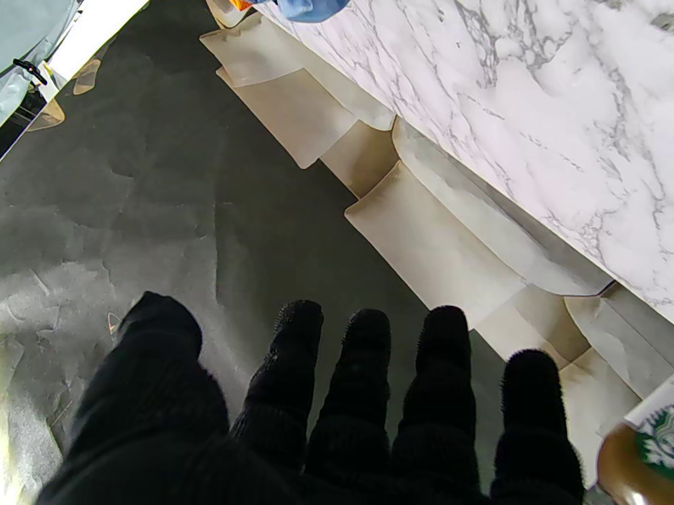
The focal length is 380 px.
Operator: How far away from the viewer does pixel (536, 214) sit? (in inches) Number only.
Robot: 15.7
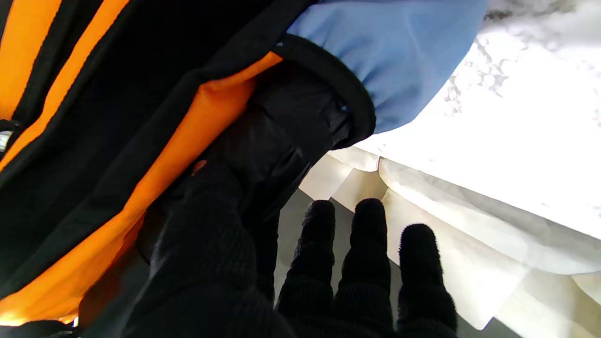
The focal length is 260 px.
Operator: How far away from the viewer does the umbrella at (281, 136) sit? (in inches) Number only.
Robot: 3.9
